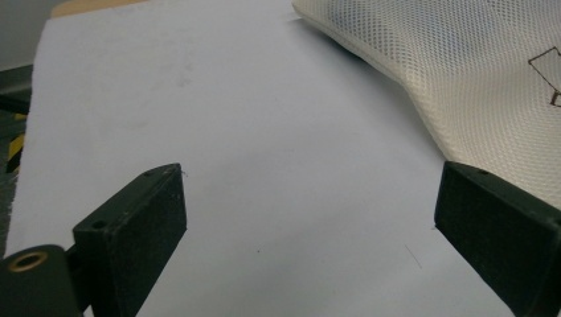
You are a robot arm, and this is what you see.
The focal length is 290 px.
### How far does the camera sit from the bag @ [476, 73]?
0.207 meters.

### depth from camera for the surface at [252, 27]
0.296 meters.

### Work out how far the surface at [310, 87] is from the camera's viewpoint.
0.233 meters.

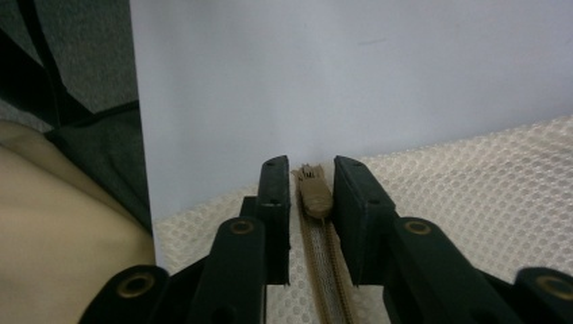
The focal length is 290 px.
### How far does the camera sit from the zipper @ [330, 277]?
0.091 meters.

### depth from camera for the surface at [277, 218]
0.071 meters.

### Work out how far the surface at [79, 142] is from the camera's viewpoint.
0.226 meters.

